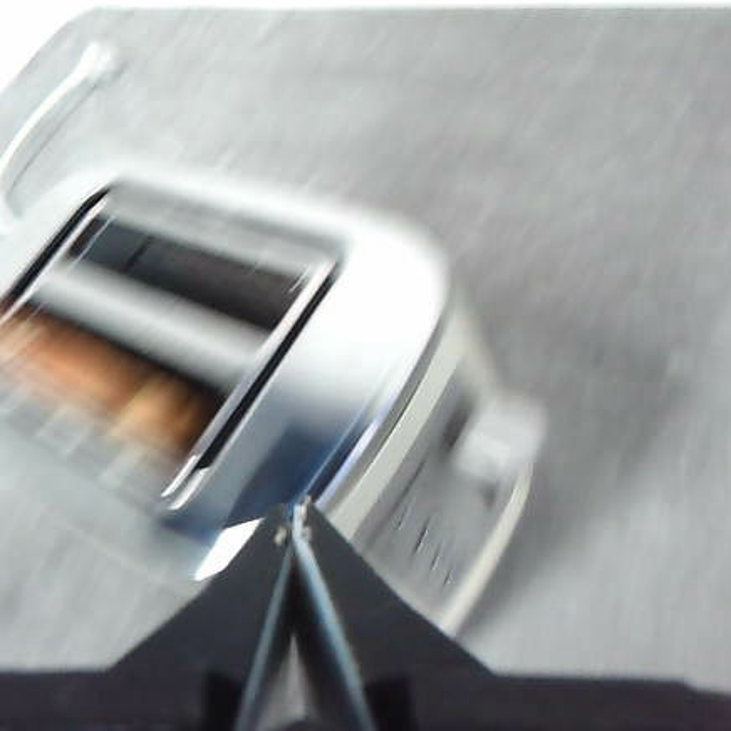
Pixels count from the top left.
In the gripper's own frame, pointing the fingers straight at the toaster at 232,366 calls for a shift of 2 cm left and 2 cm down.
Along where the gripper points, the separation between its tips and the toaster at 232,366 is 15 cm.
